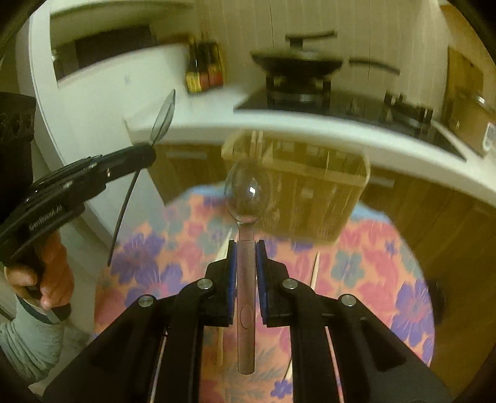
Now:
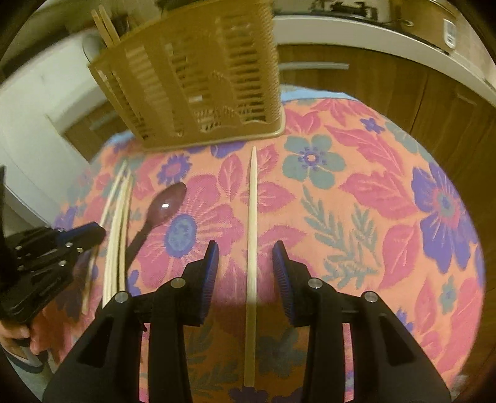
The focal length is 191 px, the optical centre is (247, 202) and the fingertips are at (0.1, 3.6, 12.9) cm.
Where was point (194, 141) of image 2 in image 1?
[281, 233]
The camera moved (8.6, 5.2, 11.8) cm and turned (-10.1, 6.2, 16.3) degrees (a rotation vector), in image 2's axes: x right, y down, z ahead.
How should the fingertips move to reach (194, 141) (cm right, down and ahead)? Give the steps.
Match in image 1: (281, 233)
Lens distortion: too large to triangulate
Depth by eye ≈ 19.9 cm
Right of the camera ≈ -5.9 cm
Down from the camera ≈ -6.8 cm
Offset = (right, down, depth) - fingertips = (-5.9, -6.8, 19.9) - (0.1, 3.6, 12.9) = (-6.0, -10.4, 7.0) cm
Is that point where the fingertips would close? no
